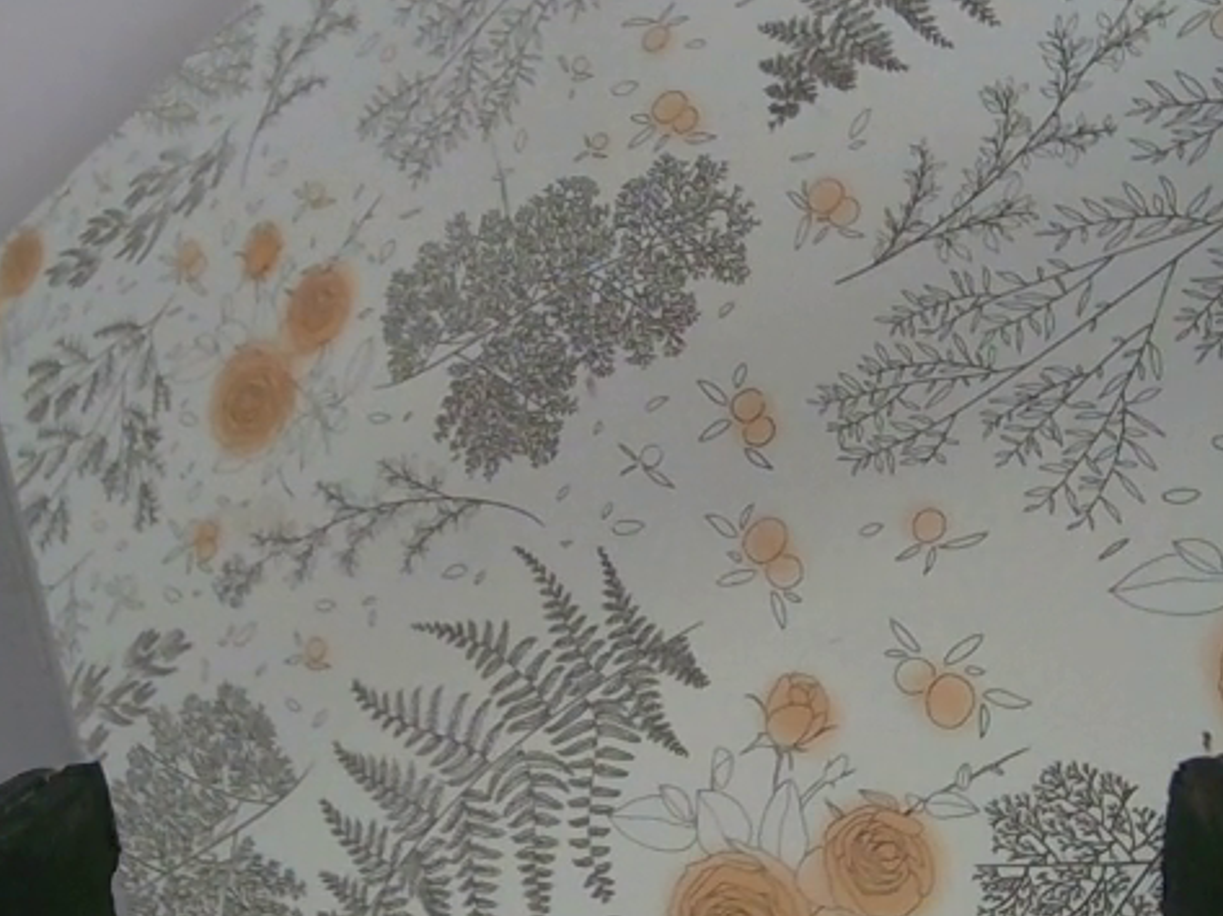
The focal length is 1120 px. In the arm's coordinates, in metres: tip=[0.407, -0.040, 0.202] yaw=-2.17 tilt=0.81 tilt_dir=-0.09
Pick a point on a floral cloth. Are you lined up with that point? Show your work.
Floral cloth: pixel (963, 399)
Going straight down, the gripper lands at: (1009, 743)
Error right in the picture ≈ -0.003 m
Error up in the picture ≈ 0.083 m
Picture right, in the arm's axes = (cos(yaw), sin(yaw)) = (cos(-2.17), sin(-2.17)) = (-0.564, -0.826)
Picture up, in the arm's axes = (-sin(yaw), cos(yaw)) = (0.826, -0.564)
Move = error right × picture right + error up × picture up = -0.003 × (-0.564, -0.826) + 0.083 × (0.826, -0.564) = (0.070, -0.044) m
New position = tip + move = (0.407, -0.040) + (0.070, -0.044) = (0.477, -0.084) m
Distance to move = √(0.070² + (-0.044)²) = 0.083 m
Lined up (within 0.02 m)? 0.083 ≥ 0.02, so no
